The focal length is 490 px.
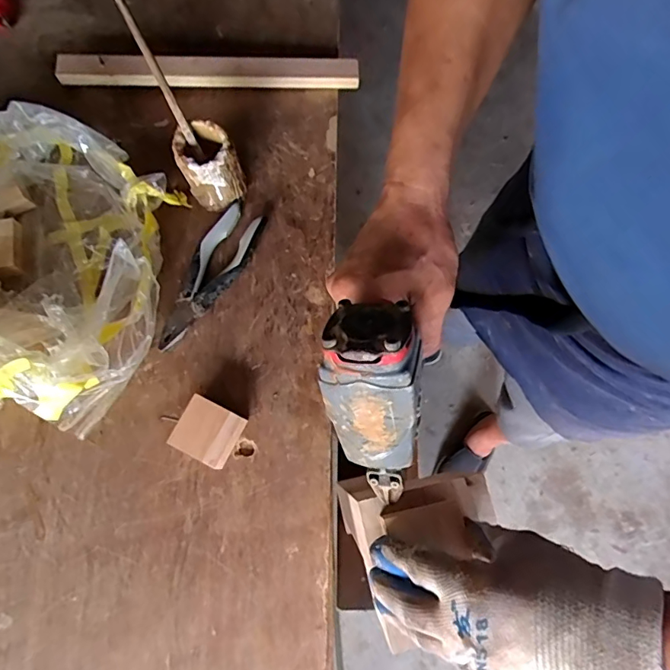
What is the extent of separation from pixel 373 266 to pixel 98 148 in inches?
15.90

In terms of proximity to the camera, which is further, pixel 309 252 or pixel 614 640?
pixel 309 252

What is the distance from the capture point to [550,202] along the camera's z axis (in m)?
0.35

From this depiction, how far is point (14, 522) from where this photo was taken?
0.52 metres

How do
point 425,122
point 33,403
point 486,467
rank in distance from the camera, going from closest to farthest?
1. point 425,122
2. point 33,403
3. point 486,467

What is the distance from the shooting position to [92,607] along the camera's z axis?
0.49m

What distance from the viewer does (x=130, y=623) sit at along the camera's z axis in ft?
1.61

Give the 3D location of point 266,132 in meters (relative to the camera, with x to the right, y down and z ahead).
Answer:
(-0.090, -0.263, 0.642)

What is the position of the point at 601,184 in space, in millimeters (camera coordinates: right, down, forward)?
(161, -90, 294)

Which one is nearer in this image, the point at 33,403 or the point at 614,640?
the point at 614,640

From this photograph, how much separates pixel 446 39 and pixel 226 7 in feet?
1.51

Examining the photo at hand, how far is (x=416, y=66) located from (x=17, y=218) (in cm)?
50.8

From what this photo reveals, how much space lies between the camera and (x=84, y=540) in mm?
512

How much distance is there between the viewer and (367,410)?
28.6 centimetres

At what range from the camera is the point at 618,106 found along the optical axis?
10.00 inches

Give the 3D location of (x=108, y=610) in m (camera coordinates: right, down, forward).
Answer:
(-0.232, 0.283, 0.494)

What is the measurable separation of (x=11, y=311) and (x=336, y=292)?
1.319 feet

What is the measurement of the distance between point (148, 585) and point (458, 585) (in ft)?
1.18

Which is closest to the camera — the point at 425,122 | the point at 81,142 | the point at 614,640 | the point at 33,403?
the point at 614,640

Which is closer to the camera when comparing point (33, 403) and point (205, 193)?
point (33, 403)

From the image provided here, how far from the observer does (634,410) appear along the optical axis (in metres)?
0.53

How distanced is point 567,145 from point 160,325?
0.46 m

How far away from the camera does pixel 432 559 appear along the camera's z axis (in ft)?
1.02
